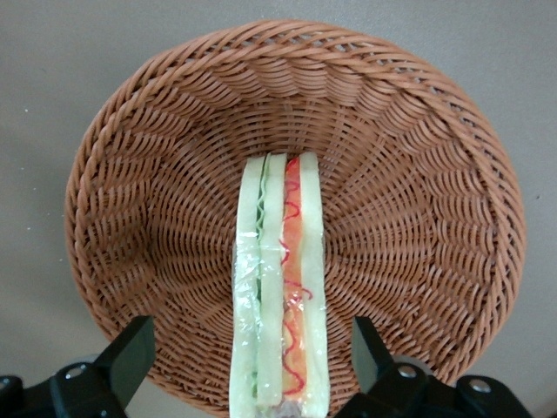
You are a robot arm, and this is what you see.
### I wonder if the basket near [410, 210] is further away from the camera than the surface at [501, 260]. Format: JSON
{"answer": true}

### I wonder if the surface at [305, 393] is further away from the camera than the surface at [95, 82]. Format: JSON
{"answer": false}

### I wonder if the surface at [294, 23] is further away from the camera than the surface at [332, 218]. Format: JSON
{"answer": false}

